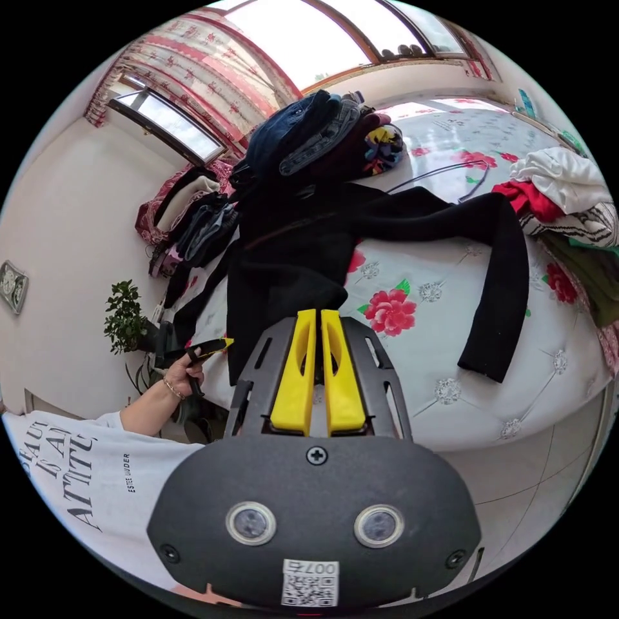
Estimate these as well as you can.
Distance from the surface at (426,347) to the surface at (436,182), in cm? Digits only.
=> 41.7
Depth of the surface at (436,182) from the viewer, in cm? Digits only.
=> 31.2
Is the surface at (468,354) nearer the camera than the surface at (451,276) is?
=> Yes.
